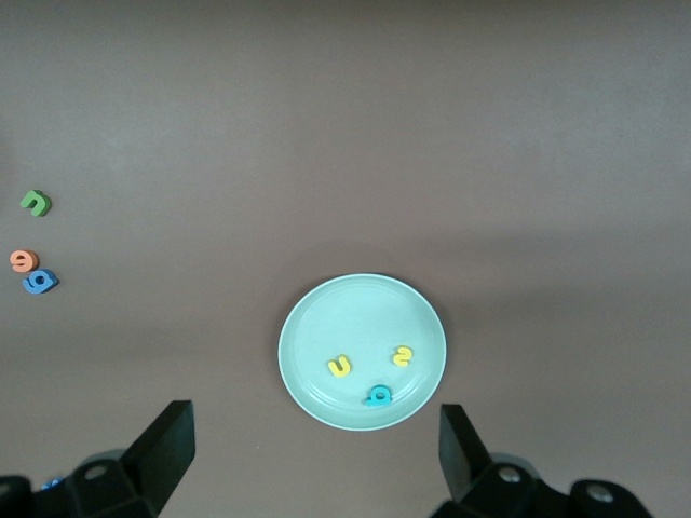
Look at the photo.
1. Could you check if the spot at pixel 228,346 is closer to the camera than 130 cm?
Yes.
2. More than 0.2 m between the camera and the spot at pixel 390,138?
Yes.
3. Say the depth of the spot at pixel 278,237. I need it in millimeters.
Roughly 486 mm from the viewpoint.
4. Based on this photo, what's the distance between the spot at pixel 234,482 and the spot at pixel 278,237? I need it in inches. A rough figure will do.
It's about 13 in.
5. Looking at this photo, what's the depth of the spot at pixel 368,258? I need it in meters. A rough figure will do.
That's 0.49 m.
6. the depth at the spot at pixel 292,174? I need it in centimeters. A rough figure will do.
It's about 47 cm away.
